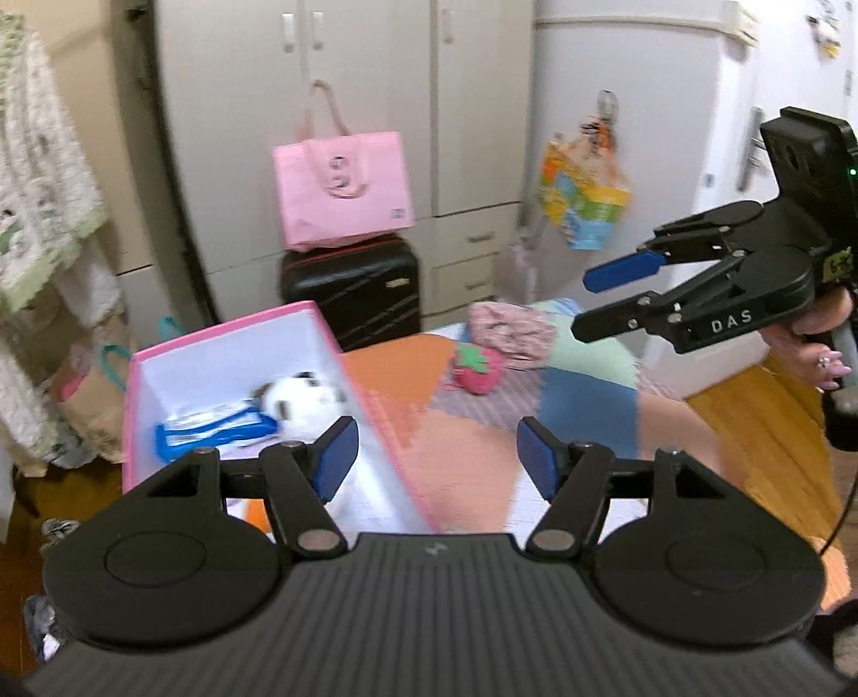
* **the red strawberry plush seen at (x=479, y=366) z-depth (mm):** 432
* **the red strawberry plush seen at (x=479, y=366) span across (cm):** 5.5
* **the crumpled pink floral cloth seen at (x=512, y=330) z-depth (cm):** 49.1
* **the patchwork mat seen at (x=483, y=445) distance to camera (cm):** 39.2
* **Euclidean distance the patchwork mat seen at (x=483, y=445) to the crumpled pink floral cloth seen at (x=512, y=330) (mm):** 161
